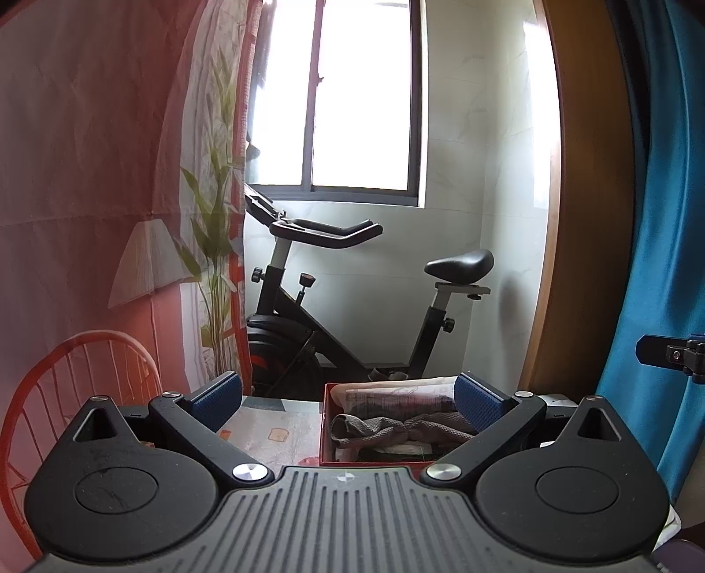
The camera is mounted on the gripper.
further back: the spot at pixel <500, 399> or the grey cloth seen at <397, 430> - the grey cloth seen at <397, 430>
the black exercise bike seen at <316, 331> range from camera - 113.6 centimetres
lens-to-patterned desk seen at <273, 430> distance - 64.5 centimetres
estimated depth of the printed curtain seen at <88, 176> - 28.9 centimetres
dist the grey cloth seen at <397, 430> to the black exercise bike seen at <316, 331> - 64.0 centimetres
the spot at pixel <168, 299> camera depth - 54.0 centimetres
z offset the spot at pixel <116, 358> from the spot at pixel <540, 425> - 30.0 centimetres
